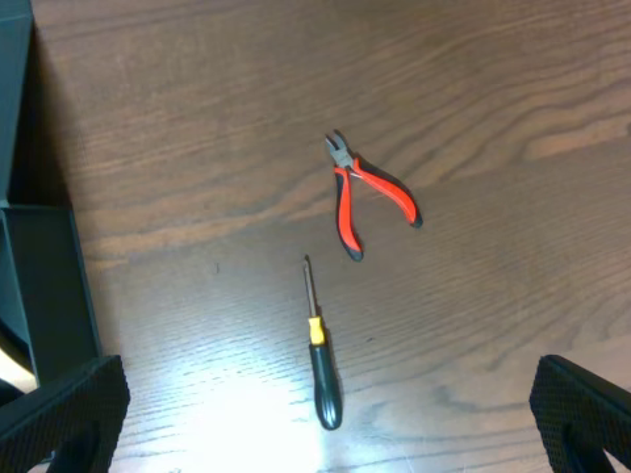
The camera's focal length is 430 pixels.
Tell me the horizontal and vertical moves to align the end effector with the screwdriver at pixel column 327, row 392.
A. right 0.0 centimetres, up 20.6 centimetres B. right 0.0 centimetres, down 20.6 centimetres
B
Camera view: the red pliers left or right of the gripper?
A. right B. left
A
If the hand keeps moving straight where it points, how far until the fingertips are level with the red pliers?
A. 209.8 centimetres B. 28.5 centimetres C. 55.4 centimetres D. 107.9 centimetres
B
